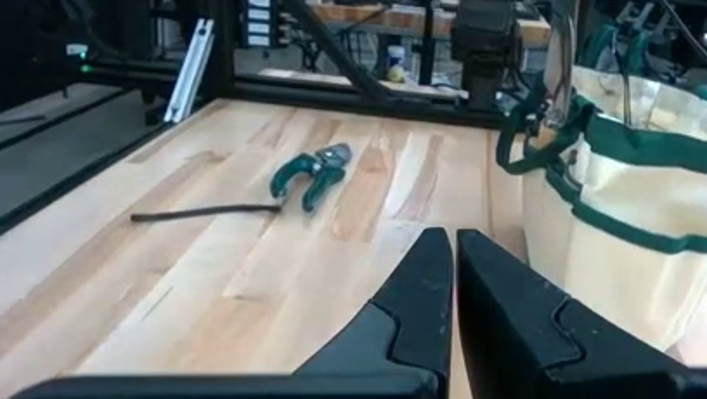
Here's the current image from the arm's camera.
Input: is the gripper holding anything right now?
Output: no, its black fingers are empty and not touching any object.
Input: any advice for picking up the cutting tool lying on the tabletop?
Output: grab it by the handles, away from the blades
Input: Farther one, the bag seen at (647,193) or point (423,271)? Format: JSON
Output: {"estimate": "bag seen at (647,193)"}
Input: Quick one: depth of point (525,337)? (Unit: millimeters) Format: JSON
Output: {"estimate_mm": 66}
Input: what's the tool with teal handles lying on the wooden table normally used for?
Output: cutting stems and small branches
